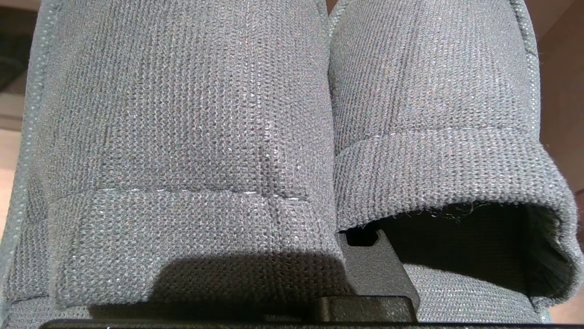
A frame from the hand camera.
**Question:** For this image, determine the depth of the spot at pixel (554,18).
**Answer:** 90.1 cm

